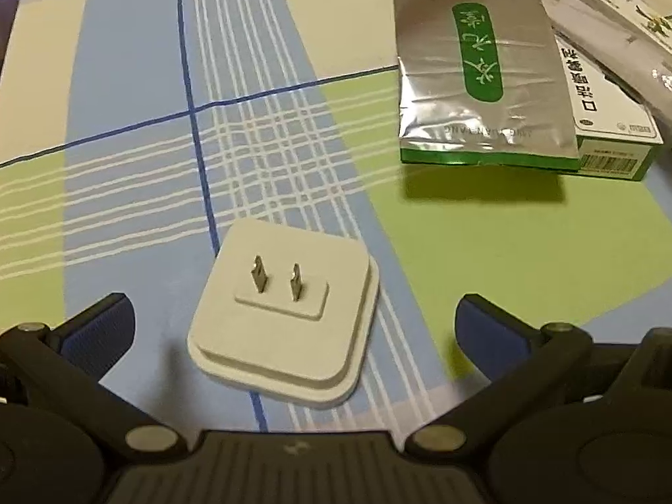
Input: In this image, is the white square plug adapter narrower than 1 in?
Output: no
Input: depth from camera for the white square plug adapter
Tell me briefly.
Output: Close to 6.4 in.
Input: Taking depth into account, what's the distance between the white square plug adapter at [286, 319] and the green label at [481, 68]? Tell me briefly.
Output: My estimate is 5.4 in.
Input: Camera distance of the carton? Tell me briefly.
Output: Maybe 7.9 in.
